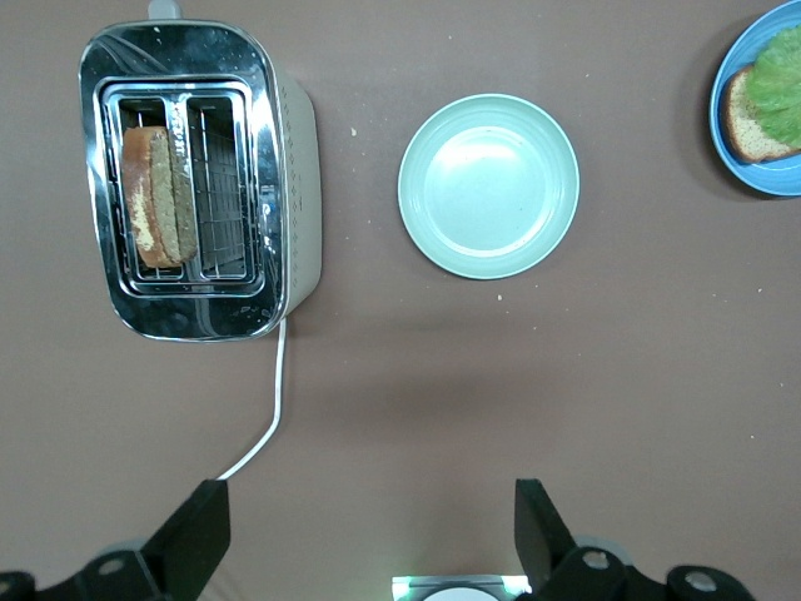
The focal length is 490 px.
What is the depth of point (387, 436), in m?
0.617
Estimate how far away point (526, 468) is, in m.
0.626
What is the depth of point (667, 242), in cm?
56.4
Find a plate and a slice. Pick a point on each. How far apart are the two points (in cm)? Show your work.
Plate: pixel (488, 182), depth ~ 54.4 cm
Slice: pixel (752, 144), depth ~ 52.5 cm
Offset in the image plane ~ 28.8 cm
Depth offset = 54.4 - 52.5 = 1.9 cm
Total distance = sqrt(offset in the image plane**2 + depth offset**2) = sqrt(28.8**2 + 1.9**2) = 28.9 cm
